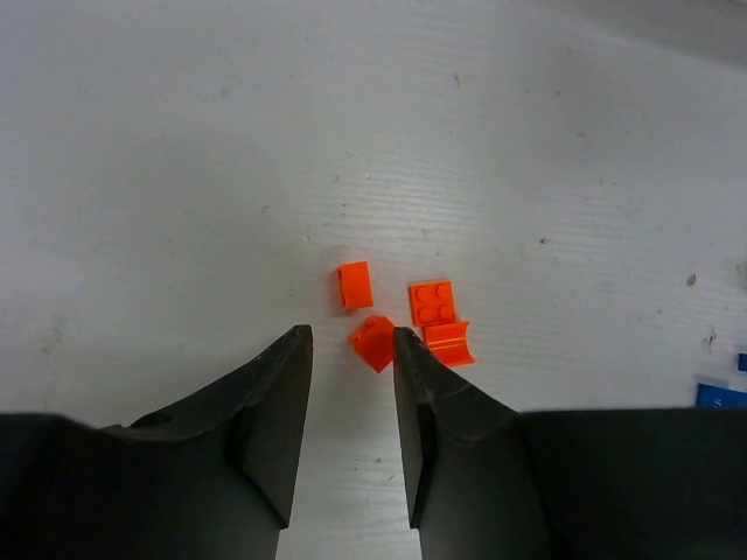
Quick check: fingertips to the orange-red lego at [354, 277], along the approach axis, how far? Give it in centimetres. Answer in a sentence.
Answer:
The axial distance from the jaws to the orange-red lego at [354, 277] is 2.0 centimetres.
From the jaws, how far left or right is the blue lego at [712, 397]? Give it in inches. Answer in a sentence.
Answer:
In the left-right direction, the blue lego at [712, 397] is displaced from the claw by 5.8 inches right.
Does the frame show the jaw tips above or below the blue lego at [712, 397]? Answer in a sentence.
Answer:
In the frame, the jaw tips are above the blue lego at [712, 397].
